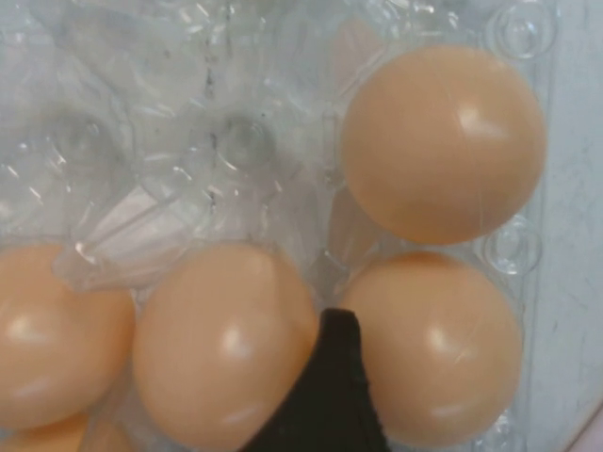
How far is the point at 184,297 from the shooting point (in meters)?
0.126

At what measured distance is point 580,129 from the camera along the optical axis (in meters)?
0.155

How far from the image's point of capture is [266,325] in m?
0.122

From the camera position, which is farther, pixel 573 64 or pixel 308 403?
pixel 573 64

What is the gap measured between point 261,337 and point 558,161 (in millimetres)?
95

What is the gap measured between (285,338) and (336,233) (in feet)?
0.128

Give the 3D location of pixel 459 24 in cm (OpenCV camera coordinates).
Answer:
(4.1, -5.4, 15.1)

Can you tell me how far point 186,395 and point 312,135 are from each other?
0.075 metres

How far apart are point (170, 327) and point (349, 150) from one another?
5.4 cm

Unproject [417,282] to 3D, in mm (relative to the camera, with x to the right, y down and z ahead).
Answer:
(25, 11, 124)

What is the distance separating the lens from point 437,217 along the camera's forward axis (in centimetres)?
11.4

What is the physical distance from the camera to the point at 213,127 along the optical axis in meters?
0.159

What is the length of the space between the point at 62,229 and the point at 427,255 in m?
0.100

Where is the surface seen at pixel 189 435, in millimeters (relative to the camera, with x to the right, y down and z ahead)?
(-24, 43, 121)

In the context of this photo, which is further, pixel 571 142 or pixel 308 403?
pixel 571 142

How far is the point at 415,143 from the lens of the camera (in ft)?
0.357

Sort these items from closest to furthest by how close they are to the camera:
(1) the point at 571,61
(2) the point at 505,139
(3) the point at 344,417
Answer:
(3) the point at 344,417
(2) the point at 505,139
(1) the point at 571,61

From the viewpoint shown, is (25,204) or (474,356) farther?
(25,204)

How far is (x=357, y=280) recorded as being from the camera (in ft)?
0.444

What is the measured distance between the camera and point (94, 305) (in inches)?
5.12

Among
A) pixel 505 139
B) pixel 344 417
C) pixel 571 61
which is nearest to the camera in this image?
pixel 344 417

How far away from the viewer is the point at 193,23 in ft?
0.517

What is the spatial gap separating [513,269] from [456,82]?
2.78 inches
